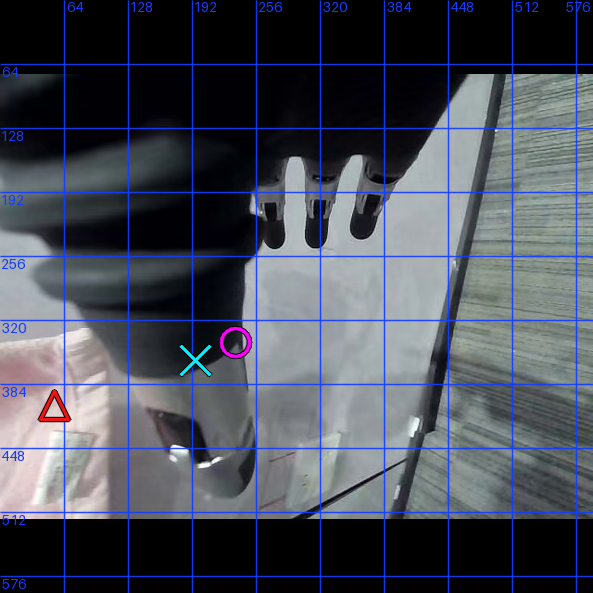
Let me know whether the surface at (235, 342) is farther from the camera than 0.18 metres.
No.
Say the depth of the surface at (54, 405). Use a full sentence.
In this image, the depth of the surface at (54, 405) is roughly 0.173 metres.
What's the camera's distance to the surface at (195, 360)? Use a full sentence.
Measured from the camera, the surface at (195, 360) is 0.065 metres away.
